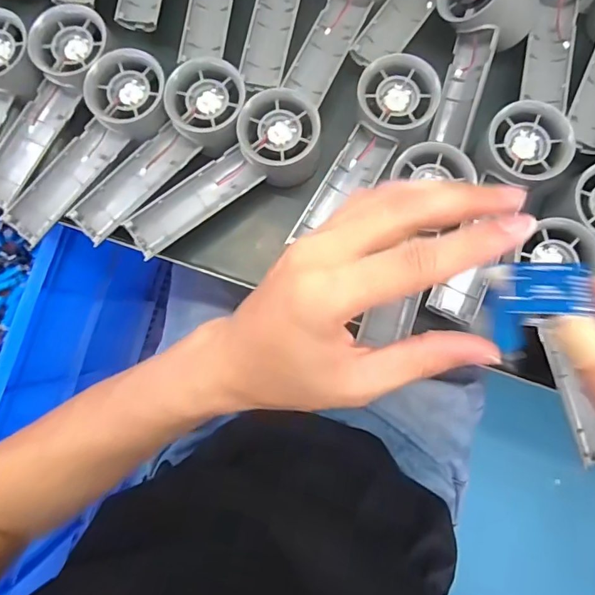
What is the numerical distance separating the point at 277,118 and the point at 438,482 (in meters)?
0.410

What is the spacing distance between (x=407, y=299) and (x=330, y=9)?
0.769ft

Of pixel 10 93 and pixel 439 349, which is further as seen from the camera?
pixel 10 93

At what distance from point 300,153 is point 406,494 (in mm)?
318

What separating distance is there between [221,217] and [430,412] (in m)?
0.303

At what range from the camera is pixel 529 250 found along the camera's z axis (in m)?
0.301

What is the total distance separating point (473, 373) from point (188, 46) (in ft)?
1.373

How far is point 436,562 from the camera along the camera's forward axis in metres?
0.426

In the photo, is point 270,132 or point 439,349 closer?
point 439,349

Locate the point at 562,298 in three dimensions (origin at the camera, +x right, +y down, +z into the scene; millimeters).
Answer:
(102, 0, 175)

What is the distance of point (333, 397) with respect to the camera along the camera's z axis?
0.206 metres

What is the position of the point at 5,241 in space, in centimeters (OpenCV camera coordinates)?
(-47.2, -9.6, 76.7)

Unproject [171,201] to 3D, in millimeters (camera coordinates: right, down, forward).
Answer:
(-93, -72, 340)

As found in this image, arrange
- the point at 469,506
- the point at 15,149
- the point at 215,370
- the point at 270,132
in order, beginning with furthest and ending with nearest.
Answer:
the point at 469,506
the point at 15,149
the point at 270,132
the point at 215,370

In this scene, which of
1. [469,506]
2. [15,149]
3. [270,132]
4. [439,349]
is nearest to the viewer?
[439,349]

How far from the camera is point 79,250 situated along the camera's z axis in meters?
0.533

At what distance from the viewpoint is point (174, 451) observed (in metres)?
0.518

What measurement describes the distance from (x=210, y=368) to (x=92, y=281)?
409 mm

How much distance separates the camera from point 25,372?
20.49 inches

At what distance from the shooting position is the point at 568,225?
0.289m

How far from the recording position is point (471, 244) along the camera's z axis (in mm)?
167

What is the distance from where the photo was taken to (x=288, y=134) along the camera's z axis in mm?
321
